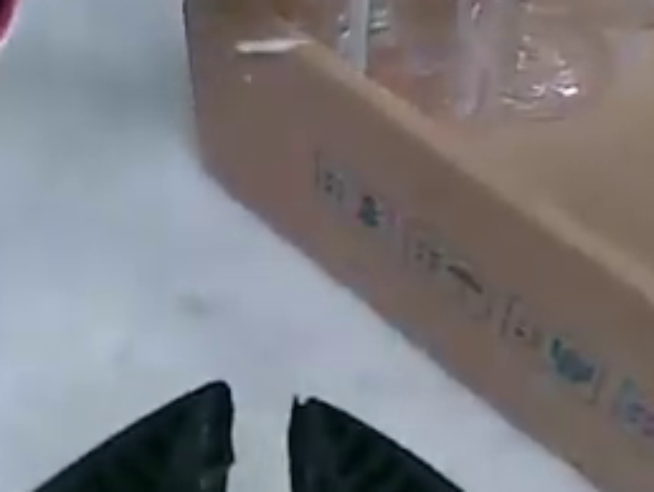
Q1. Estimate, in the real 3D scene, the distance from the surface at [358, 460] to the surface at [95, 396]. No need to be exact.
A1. ~102 millimeters

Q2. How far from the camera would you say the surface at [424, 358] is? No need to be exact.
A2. ~221 millimeters

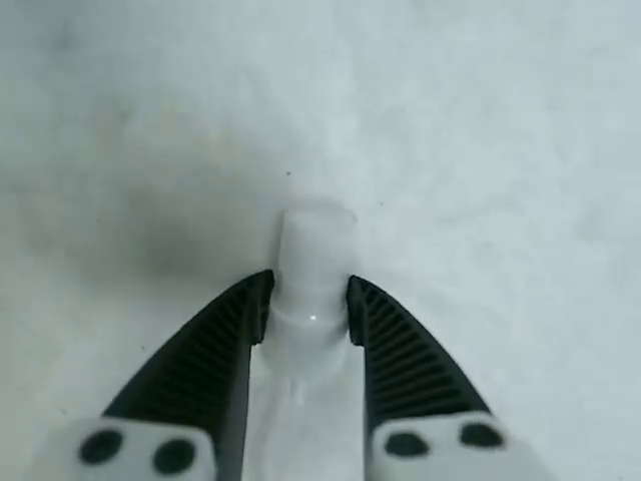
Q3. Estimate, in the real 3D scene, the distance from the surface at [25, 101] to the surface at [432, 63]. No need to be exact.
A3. ~118 millimeters

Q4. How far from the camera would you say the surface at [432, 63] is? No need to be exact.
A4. ~131 millimeters

